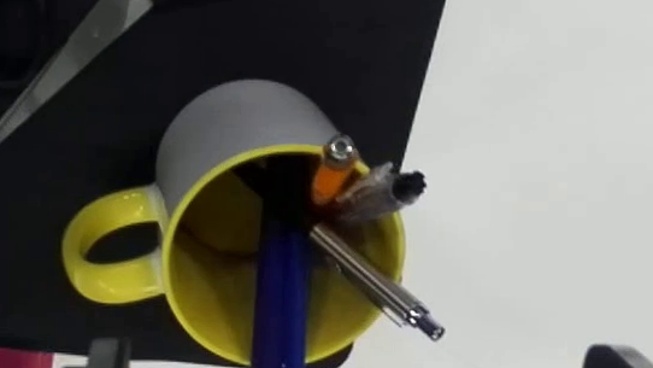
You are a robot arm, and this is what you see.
Query: What is the distance between the camera and the mug at column 243, row 126? No need to be exact.
Result: About 0.29m
Query: If I'm looking through this camera, how far away is the silver pen at column 376, row 282? No need to be exact.
Result: About 0.28m
Query: Compute the depth of the surface at column 523, row 320 in camera coordinates. No need to be exact.
Result: About 0.42m
